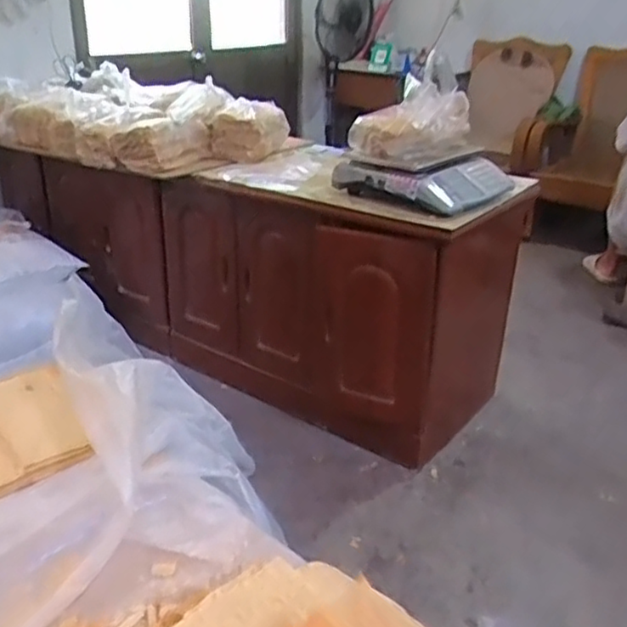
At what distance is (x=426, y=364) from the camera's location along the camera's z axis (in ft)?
5.913

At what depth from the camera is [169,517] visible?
89.9 centimetres

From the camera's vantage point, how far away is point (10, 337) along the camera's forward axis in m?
2.143

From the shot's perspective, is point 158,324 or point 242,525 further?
point 158,324

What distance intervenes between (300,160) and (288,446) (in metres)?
0.849

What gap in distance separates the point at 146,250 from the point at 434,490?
1.215 meters

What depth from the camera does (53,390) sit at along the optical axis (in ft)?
3.763

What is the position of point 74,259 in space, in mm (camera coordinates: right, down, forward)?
(-840, -189, 2322)

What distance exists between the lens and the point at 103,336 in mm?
1247

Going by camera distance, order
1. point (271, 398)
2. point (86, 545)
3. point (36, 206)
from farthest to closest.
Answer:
point (36, 206), point (271, 398), point (86, 545)

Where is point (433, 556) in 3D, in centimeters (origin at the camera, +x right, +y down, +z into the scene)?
(27.5, 55.6, 151.6)

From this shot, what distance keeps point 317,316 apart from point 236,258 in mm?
360

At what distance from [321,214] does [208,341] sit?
0.715m

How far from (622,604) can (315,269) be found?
1.084 metres

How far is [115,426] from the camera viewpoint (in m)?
0.944

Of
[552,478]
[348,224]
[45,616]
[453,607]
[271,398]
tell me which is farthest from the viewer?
[271,398]

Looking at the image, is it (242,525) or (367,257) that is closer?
(242,525)

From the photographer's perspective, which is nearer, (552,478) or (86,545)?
(86,545)

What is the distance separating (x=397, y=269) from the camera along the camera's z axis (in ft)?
5.380

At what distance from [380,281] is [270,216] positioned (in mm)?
384

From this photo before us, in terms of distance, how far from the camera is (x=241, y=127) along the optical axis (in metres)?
2.001

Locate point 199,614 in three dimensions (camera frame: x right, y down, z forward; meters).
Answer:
(-0.124, 0.326, 0.715)

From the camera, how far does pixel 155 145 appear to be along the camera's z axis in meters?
1.798
